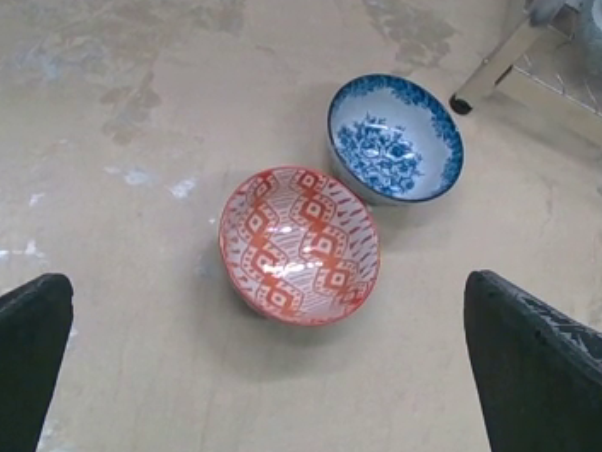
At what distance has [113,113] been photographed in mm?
524

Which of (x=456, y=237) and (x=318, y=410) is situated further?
(x=456, y=237)

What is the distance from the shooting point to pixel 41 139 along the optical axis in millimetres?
497

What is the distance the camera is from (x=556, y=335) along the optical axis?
0.335 ft

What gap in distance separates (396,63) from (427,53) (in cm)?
4.1

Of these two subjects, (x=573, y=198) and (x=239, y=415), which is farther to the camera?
(x=573, y=198)

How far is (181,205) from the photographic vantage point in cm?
51.2

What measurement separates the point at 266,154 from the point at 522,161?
0.844ft

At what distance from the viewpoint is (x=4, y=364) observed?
12.0 centimetres

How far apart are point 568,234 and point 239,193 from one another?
33.0 cm

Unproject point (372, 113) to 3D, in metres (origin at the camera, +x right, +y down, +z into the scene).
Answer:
(0.062, -0.098, 0.573)

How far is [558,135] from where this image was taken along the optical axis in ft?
2.187

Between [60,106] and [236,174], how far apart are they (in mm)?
147

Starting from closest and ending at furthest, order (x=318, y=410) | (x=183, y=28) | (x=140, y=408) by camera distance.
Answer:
1. (x=140, y=408)
2. (x=318, y=410)
3. (x=183, y=28)

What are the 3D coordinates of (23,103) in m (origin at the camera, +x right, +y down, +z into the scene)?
(-0.214, -0.095, 0.504)

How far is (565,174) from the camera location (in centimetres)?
64.8

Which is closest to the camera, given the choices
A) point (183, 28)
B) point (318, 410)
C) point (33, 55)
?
point (318, 410)

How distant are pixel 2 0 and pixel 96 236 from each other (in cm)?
22.2

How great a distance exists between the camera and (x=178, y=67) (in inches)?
22.03

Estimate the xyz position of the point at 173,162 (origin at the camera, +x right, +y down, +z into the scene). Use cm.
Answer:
(-10.1, -5.0, 52.3)

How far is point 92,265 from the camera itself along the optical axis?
1.553ft

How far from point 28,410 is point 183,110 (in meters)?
0.438

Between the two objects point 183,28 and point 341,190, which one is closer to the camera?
point 341,190
